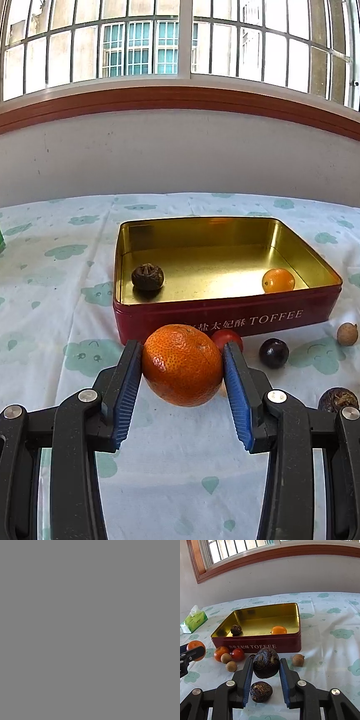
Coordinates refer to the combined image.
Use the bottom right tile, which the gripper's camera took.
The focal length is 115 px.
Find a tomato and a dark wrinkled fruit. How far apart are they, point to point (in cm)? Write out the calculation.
Tomato: pixel (238, 655), depth ≈ 25.6 cm
Dark wrinkled fruit: pixel (266, 665), depth ≈ 11.2 cm
Gap across the image ≈ 6.8 cm
Depth gap = 25.6 − 11.2 = 14.4 cm
Distance = √(gap across the image² + depth gap²) = √(6.8² + 14.4²) = 15.9 cm
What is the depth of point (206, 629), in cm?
47.2
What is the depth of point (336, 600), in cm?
44.5
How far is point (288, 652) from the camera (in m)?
0.259
